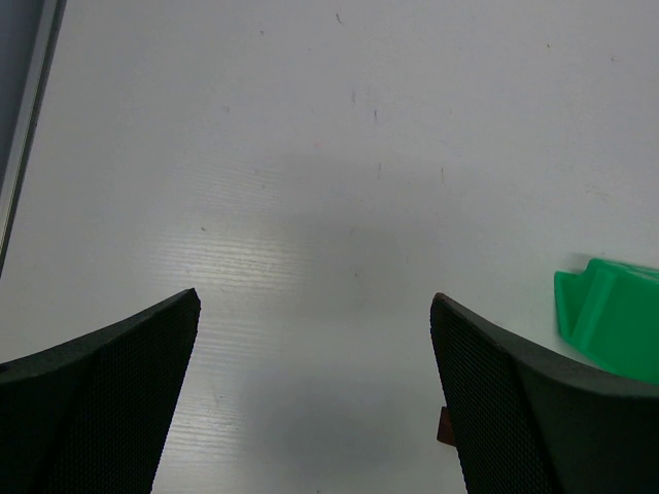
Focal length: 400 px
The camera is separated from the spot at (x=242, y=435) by 329 mm.
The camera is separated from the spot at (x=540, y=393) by 70 mm.
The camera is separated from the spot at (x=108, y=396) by 90 mm.
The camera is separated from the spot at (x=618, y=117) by 441 mm.
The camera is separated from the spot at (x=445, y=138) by 405 mm.
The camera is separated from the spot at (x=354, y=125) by 392 mm.
